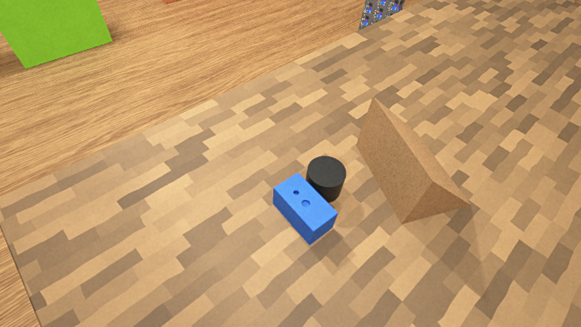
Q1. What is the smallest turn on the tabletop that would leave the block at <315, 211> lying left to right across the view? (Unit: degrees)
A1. 51

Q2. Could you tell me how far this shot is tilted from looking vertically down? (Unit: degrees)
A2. 39

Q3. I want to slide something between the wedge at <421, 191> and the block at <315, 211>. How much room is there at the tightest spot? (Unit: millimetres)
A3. 89

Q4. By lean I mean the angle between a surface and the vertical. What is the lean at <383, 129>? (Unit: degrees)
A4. 0

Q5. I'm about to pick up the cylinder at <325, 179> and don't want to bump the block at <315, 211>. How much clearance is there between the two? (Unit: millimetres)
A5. 6

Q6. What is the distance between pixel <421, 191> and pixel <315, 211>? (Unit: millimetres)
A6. 122

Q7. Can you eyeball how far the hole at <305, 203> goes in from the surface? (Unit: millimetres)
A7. 5

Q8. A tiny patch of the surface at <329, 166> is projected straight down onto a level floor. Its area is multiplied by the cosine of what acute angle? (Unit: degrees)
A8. 0

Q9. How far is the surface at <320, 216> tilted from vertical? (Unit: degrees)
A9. 90

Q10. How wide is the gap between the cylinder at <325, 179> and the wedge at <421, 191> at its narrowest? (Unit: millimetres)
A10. 55

